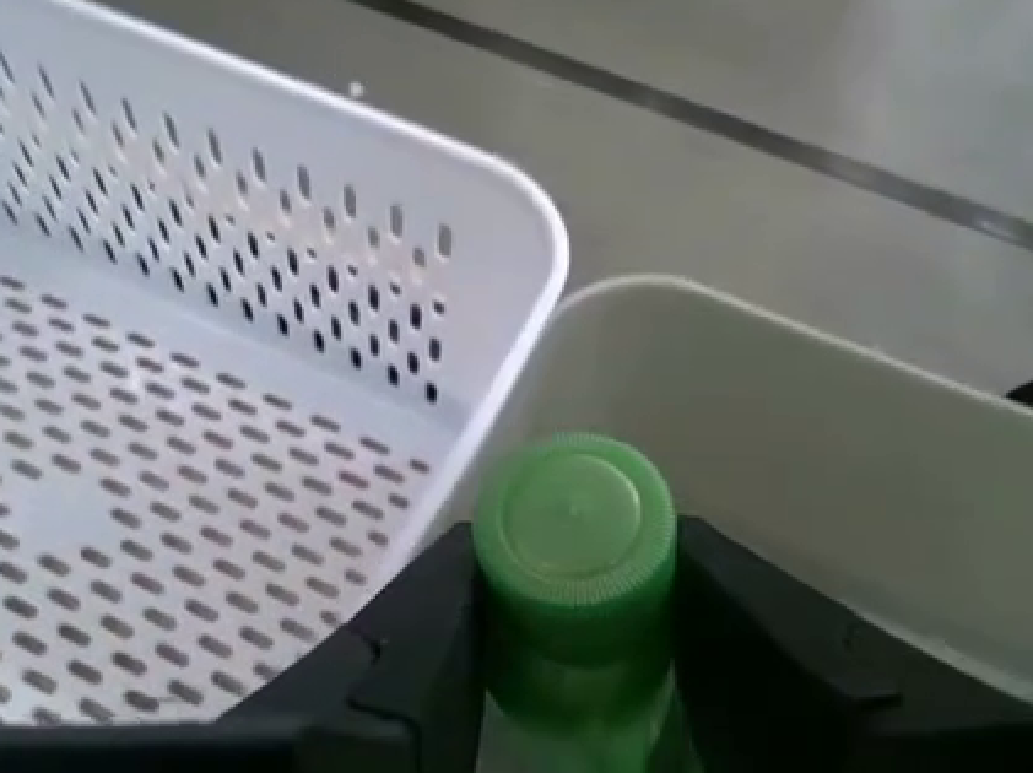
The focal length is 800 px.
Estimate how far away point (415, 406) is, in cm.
20.2
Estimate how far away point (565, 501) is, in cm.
8.8
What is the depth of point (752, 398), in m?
0.152
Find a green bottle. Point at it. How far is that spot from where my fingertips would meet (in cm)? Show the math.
Where the fingertips would meet: pixel (585, 547), depth: about 10.9 cm
Green bottle: pixel (577, 523), depth: about 8.7 cm
Forward = object depth - fingertip depth = 8.7 - 10.9 = -2.2 cm
Right of the fingertips: about -0.3 cm
Down from the fingertips: about -0.6 cm
Straight-line distance = sqrt(forward^2 + right^2 + down^2) = sqrt((-2.2)^2 + (-0.3)^2 + (-0.6)^2) = 2.3 cm
